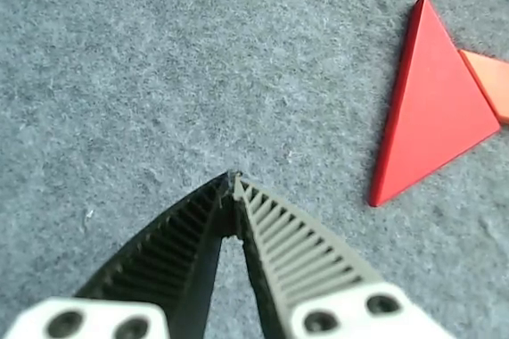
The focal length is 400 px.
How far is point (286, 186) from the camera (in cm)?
16.9
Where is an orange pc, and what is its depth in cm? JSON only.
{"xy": [505, 89], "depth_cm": 17.7}
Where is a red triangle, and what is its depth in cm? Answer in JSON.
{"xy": [431, 107], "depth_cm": 17.2}
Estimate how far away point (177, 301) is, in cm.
8.1
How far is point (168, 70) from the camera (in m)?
0.17
